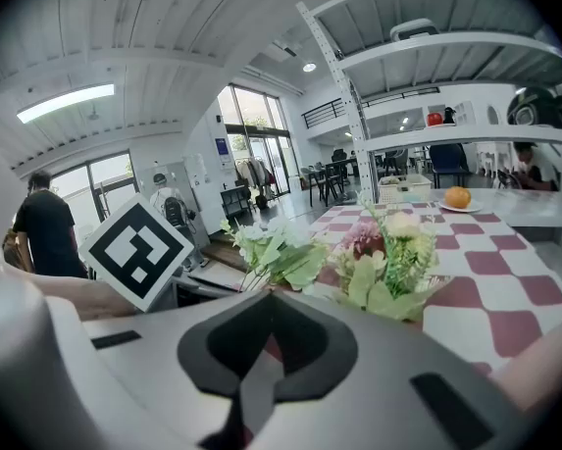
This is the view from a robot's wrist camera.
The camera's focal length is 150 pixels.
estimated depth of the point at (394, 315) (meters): 0.10
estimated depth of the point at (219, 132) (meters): 3.18
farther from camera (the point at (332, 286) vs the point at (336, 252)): point at (336, 252)
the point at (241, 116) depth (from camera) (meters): 3.78
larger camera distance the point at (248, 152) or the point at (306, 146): point at (306, 146)
